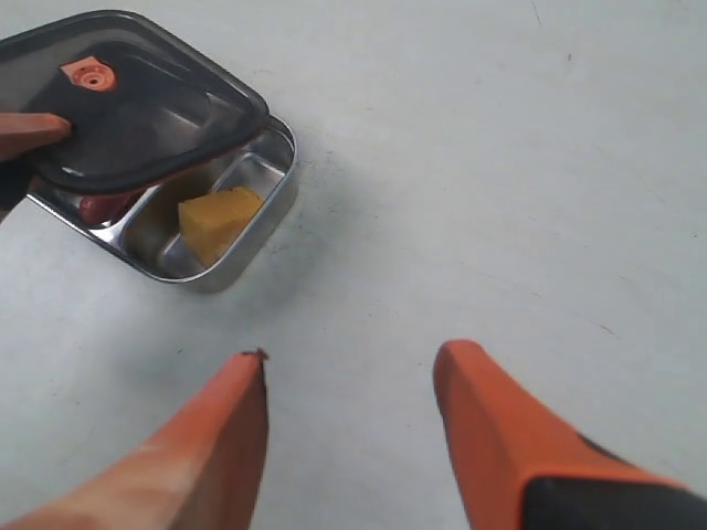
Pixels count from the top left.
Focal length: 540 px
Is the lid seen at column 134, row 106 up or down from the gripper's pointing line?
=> Up
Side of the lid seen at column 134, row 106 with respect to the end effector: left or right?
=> Left
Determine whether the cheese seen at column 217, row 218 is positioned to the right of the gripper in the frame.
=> No
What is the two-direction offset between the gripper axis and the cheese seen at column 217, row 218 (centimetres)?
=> Left: 9.9 cm, down: 5.1 cm
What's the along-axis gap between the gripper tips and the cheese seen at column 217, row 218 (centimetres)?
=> Roughly 29.0 cm
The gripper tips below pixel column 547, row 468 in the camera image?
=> No
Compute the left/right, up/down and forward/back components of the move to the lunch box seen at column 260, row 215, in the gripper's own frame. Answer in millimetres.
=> Left: 63 mm, down: 41 mm, forward: 263 mm
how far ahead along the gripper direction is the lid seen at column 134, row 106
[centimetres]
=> Roughly 20.8 cm
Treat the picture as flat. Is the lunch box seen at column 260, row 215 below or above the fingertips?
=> Above
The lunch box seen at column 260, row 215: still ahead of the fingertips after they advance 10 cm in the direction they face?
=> Yes
